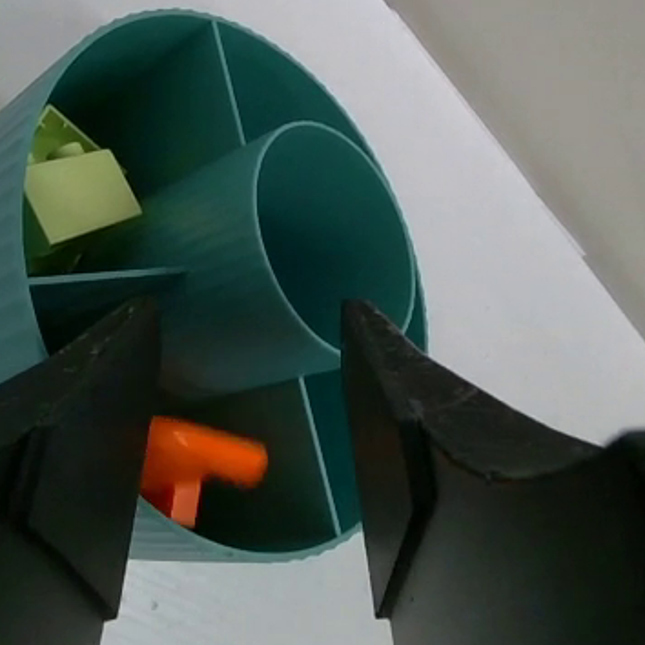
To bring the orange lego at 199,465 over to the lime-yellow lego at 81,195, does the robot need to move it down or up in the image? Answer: up
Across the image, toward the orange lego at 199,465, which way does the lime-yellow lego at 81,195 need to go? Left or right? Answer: right
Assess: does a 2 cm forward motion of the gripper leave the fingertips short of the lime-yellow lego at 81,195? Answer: yes
